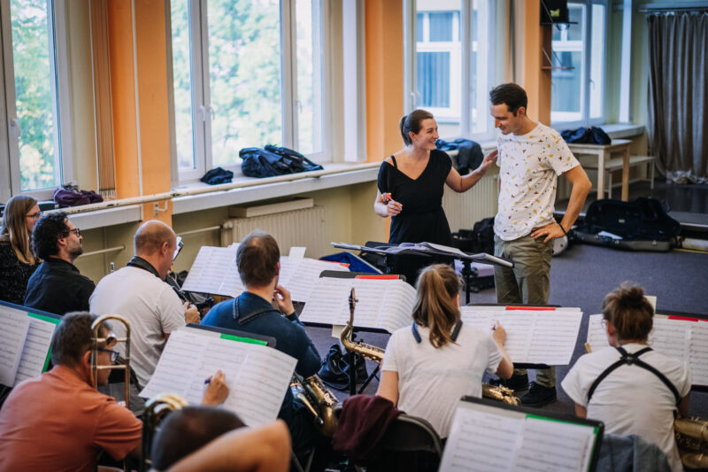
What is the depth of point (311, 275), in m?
3.998
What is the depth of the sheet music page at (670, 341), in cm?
300.0
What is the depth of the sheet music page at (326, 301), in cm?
356.8
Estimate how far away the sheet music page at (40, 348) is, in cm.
300.0
